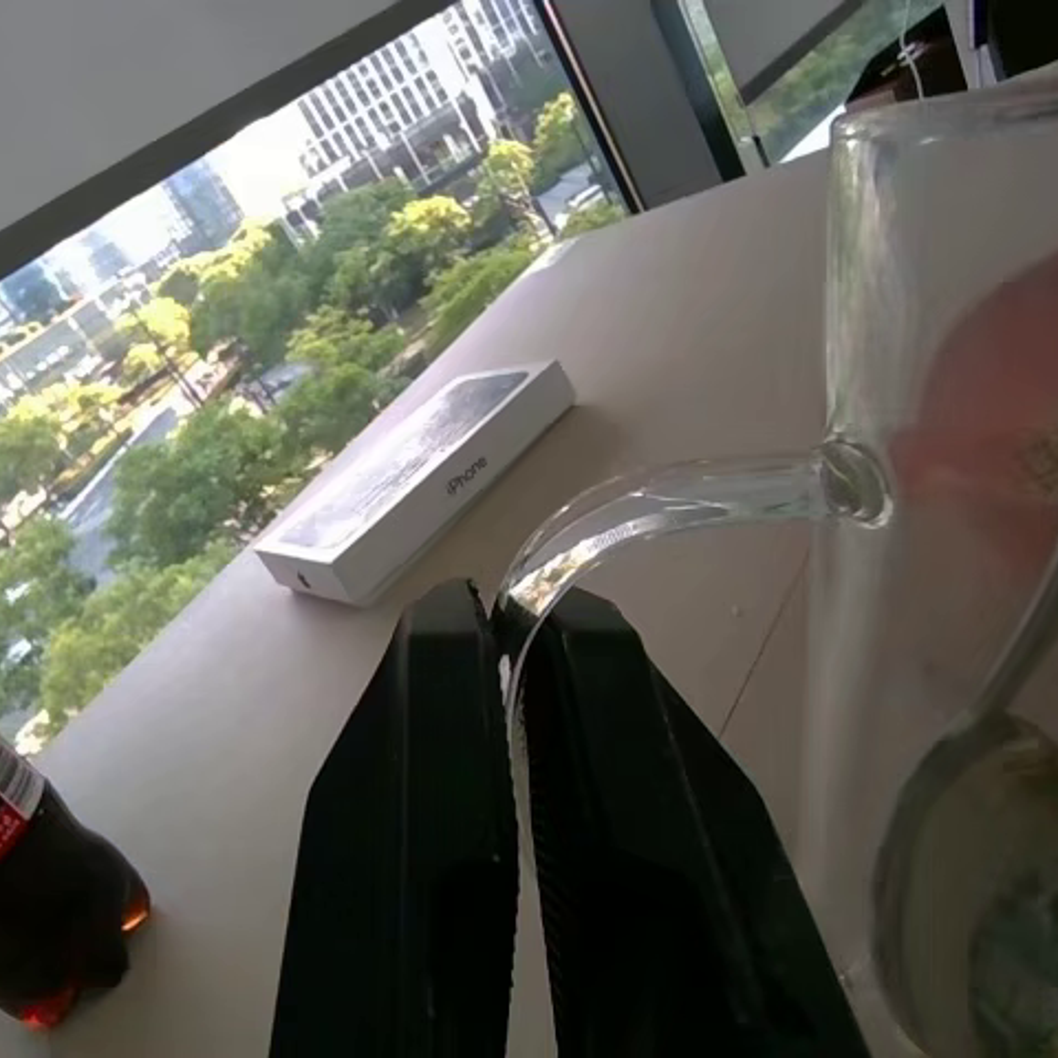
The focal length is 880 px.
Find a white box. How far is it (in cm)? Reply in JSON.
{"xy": [351, 538], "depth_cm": 43.5}
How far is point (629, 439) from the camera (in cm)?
41.3
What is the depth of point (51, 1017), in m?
0.305
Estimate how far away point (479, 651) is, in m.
0.077
